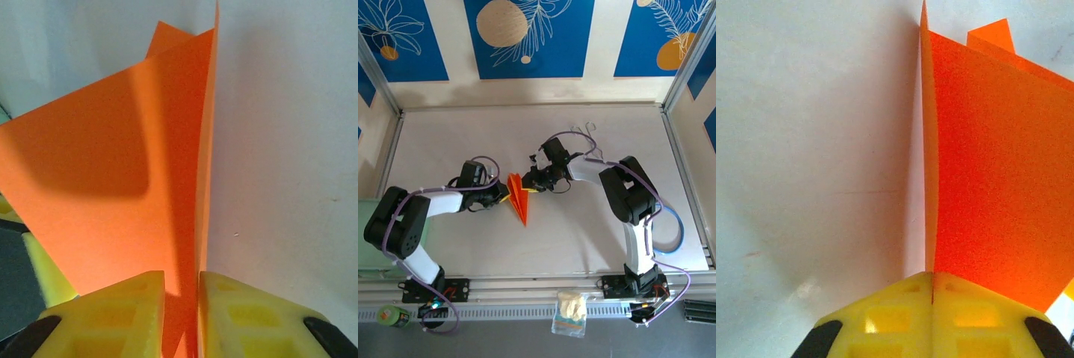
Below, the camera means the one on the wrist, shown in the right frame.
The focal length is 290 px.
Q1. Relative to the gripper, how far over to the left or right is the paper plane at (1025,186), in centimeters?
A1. Right by 3.2 cm.

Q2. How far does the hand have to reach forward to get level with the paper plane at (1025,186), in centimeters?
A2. Roughly 2.2 cm.

